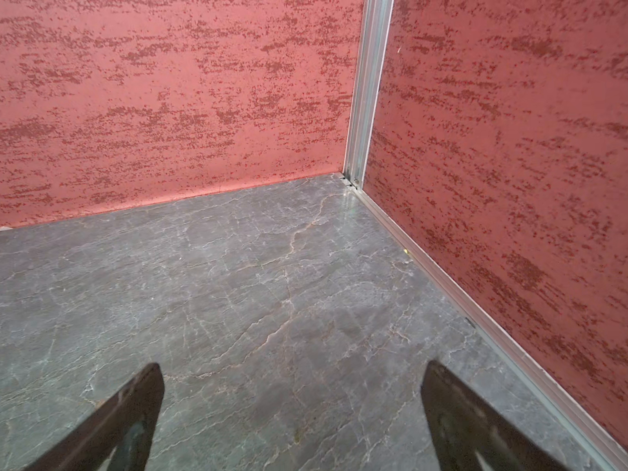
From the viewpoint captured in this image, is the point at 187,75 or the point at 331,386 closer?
the point at 331,386

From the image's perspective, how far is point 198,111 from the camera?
0.397 m

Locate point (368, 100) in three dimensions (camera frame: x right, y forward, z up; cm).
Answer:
(9.4, 48.0, 22.6)

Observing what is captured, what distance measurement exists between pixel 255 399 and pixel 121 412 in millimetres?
176

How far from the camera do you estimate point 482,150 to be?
32.8cm

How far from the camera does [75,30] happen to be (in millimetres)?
290

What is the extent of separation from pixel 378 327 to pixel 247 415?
0.146 m

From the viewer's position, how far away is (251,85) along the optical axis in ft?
1.340

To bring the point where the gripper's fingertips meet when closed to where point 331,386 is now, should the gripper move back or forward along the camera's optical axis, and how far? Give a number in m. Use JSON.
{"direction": "forward", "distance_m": 0.142}

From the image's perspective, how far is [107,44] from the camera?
1.014 ft

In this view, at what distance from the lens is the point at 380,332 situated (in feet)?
0.918

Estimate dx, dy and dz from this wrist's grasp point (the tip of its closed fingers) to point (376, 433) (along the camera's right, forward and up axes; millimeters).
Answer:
(57, 120, -96)

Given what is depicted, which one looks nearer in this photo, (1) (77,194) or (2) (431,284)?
(2) (431,284)

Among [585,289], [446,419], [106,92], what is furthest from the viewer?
[106,92]

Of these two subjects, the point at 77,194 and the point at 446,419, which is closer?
the point at 446,419

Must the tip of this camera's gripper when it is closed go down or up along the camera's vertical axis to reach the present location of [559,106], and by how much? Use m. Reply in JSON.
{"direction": "up", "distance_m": 0.156}

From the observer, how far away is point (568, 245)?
0.273 metres

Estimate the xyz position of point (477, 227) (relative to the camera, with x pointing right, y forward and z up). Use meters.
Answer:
(0.201, 0.354, 0.010)

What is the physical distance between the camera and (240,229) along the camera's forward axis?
38.6 cm

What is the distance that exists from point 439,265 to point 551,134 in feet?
0.688

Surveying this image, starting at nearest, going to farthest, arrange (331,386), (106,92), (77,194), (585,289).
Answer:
1. (331,386)
2. (585,289)
3. (106,92)
4. (77,194)

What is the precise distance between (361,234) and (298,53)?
0.932 feet

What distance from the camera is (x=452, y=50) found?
0.334m

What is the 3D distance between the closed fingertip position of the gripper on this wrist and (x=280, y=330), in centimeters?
18.4

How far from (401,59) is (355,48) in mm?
85

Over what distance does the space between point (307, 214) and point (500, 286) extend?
0.855 feet

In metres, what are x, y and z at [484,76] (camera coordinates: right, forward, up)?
(0.185, 0.308, 0.164)
